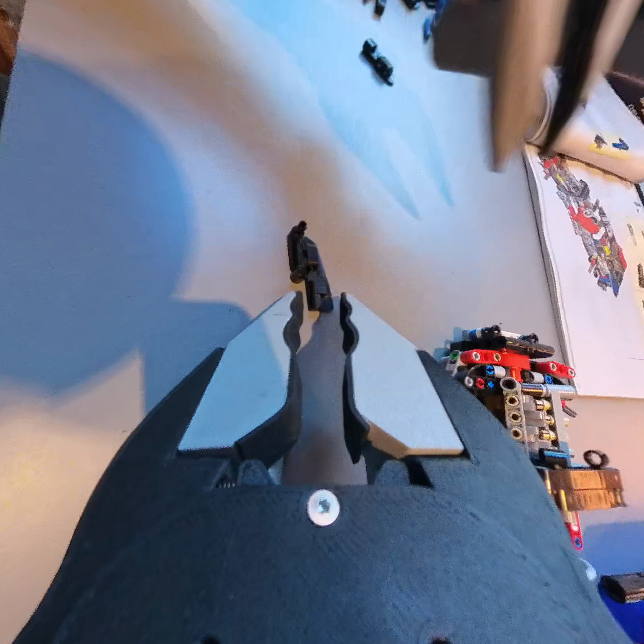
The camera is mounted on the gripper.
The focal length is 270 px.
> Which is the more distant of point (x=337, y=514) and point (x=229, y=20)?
point (x=229, y=20)
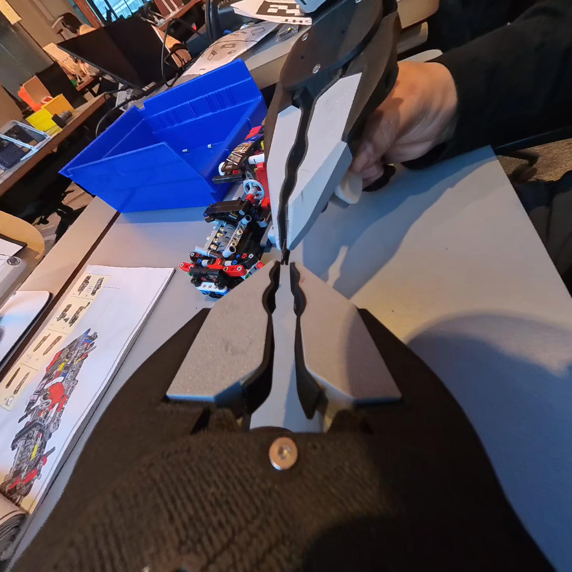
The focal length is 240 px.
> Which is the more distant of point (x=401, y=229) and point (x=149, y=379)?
point (x=401, y=229)
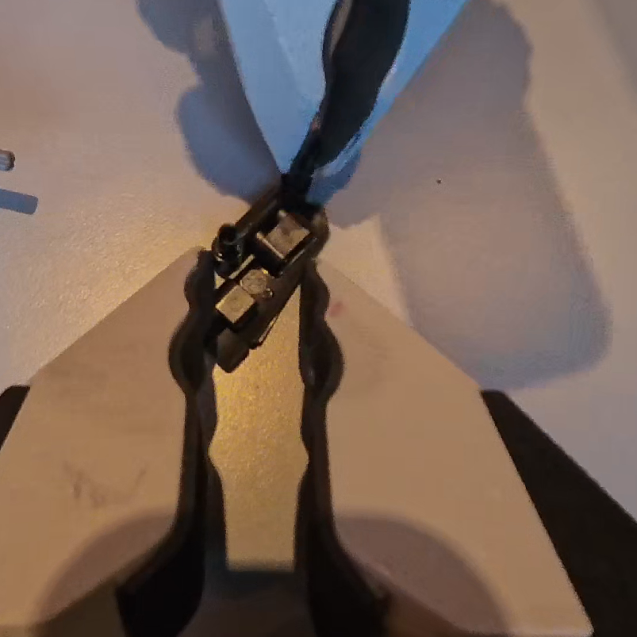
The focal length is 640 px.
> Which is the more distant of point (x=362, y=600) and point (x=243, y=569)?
point (x=243, y=569)
